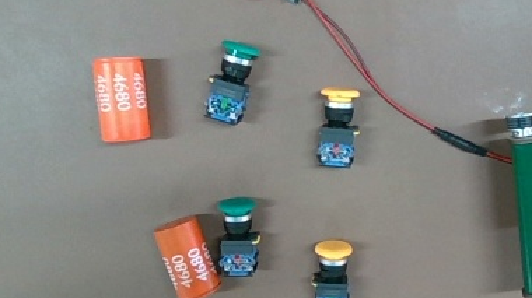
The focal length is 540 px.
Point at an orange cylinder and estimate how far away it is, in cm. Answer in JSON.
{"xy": [119, 77], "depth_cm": 51.7}
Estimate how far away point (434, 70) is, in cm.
55.5
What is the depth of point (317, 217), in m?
0.583
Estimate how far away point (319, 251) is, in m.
0.560
